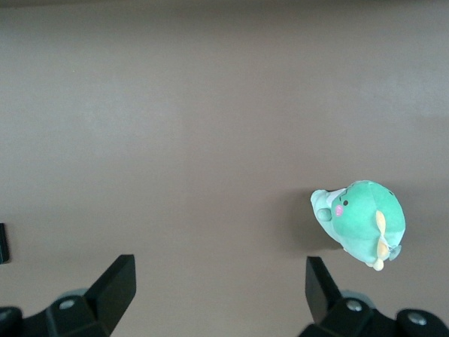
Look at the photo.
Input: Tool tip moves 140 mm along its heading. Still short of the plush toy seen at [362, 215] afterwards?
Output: yes
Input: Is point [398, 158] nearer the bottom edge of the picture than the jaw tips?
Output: no
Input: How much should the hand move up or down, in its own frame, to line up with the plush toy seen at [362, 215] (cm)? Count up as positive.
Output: -5.4
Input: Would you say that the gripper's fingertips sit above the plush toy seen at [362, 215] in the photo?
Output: no
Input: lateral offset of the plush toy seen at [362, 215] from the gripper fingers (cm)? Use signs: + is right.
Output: 18.5
